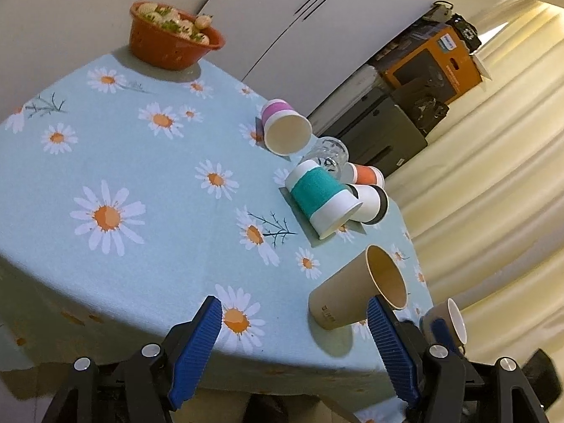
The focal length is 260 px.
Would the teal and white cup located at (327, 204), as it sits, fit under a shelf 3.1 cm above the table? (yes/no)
No

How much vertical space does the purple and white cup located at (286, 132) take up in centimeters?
6.4 cm

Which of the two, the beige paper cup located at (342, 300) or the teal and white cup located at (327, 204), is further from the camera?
The teal and white cup

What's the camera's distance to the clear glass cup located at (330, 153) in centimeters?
38.9 cm

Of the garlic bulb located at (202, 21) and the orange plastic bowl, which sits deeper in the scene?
The garlic bulb

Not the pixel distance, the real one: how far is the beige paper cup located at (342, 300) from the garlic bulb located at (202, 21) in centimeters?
49.6 cm

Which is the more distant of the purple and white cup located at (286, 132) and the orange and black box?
The orange and black box

